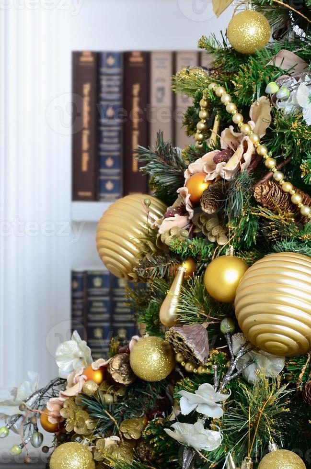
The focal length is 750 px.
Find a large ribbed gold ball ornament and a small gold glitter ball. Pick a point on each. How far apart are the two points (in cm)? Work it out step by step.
Large ribbed gold ball ornament: at (125, 232), depth ≈ 99.8 cm
Small gold glitter ball: at (152, 359), depth ≈ 92.1 cm
Offset across the image ≈ 16.1 cm
Depth offset = 99.8 − 92.1 = 7.7 cm
Total distance = √(offset across the image² + depth offset²) = √(16.1² + 7.7²) = 17.8 cm
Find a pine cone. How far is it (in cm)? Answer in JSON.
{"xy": [271, 196], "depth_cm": 87.7}
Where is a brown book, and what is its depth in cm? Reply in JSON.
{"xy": [84, 127], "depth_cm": 145.4}
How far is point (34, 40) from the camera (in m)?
1.44
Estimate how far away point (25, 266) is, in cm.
146.7
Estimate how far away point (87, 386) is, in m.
0.97
